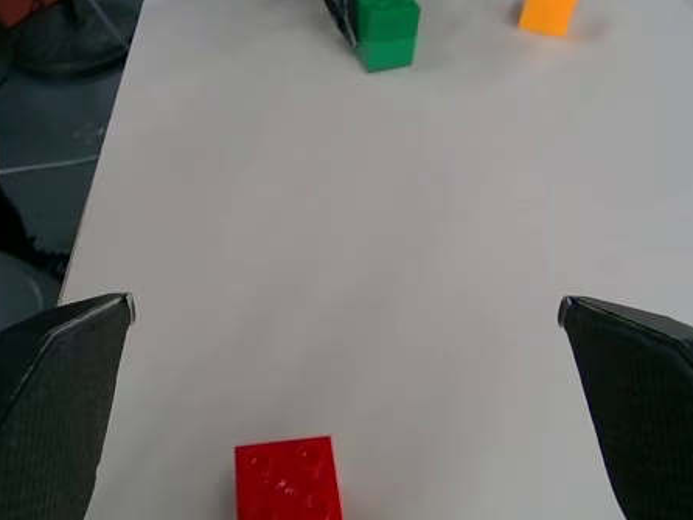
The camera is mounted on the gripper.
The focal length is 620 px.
Prompt: Distance of the red cube at (289, 503) from the lens? I need it in centimetres.
Response: 16.8

Prompt: which one is more distant pixel (94, 252) or pixel (53, 495)
Response: pixel (94, 252)

Prompt: Say which is more distant from the camera: pixel (471, 36) or pixel (121, 219).
Response: pixel (471, 36)

Prompt: How far is pixel (648, 508) from where the picture was taken? I need it in centimetres.
Response: 7.8

Prompt: How far away does pixel (625, 503) sit from the point where this was shot? I need it in centimetres.
Response: 8.4

Prompt: Estimate depth: pixel (617, 357). I need it in centimetres.
Response: 8.6

